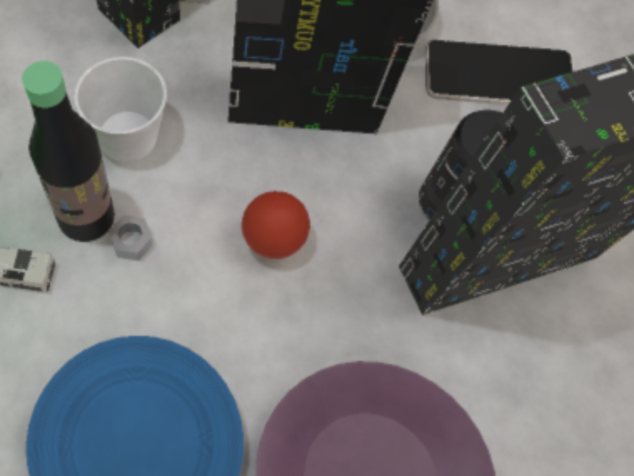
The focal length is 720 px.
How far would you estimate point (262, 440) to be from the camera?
24.79 inches

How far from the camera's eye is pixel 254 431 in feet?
2.144

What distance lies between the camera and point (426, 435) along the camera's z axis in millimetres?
672

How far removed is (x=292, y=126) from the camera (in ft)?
2.600

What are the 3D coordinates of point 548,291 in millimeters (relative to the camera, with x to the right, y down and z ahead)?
(220, 53, 759)

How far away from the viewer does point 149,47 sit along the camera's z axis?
814mm

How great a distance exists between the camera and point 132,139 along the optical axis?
0.695m

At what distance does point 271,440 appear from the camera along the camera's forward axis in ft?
2.079

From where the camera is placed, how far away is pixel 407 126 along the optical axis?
0.818m

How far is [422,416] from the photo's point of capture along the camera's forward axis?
0.675 meters

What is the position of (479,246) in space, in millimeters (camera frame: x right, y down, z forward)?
(121, 7, 586)
